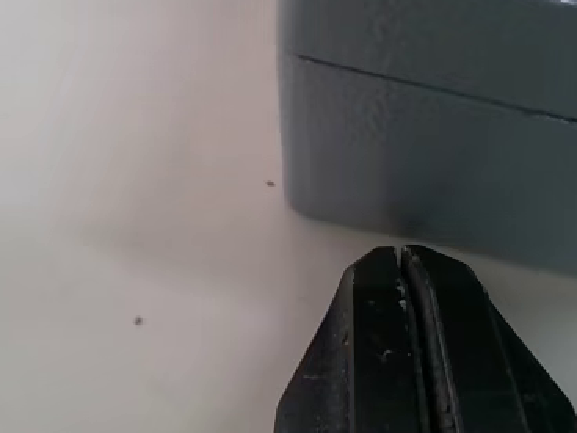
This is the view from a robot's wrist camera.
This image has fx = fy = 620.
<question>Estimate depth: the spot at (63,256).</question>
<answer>approximately 0.103 m</answer>
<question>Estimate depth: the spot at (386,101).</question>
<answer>approximately 0.069 m</answer>
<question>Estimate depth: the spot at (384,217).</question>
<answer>approximately 0.094 m</answer>
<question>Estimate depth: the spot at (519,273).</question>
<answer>approximately 0.097 m</answer>
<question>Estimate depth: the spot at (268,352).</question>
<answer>approximately 0.095 m</answer>
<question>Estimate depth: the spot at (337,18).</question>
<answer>approximately 0.062 m</answer>
